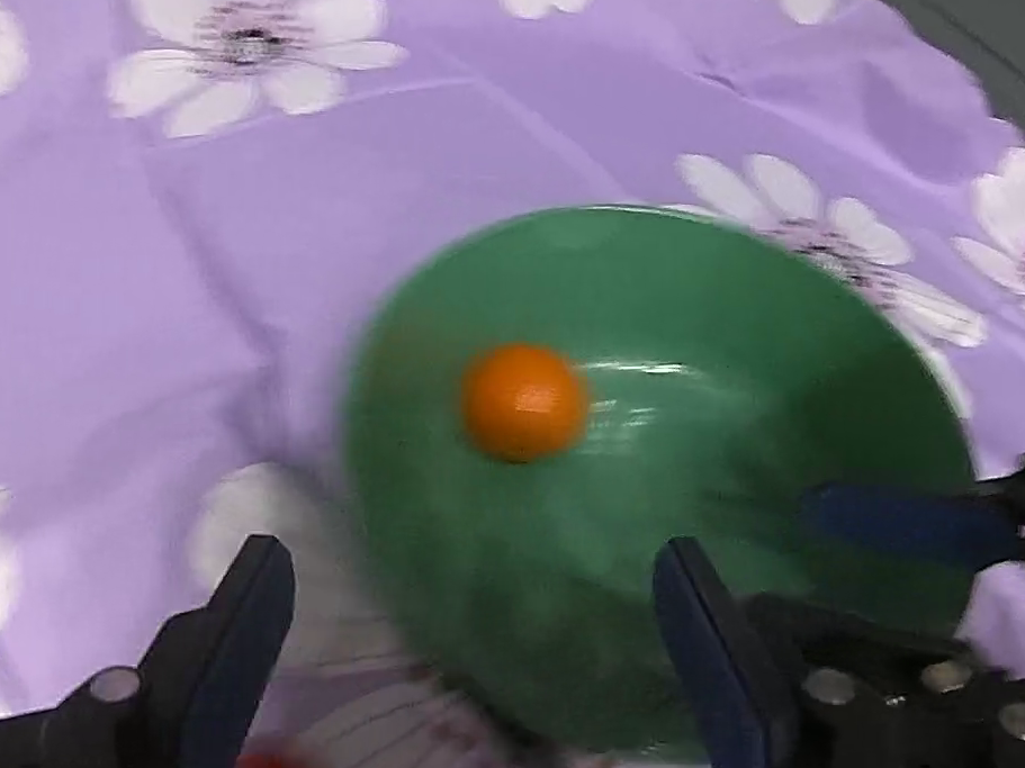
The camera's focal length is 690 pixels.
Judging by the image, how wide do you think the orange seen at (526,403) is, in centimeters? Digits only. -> 4.7
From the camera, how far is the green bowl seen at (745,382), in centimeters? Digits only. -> 28.4
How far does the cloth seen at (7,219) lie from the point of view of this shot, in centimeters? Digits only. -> 34.0
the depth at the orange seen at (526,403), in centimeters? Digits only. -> 24.6
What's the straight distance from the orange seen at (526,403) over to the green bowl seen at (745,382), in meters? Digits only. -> 0.106
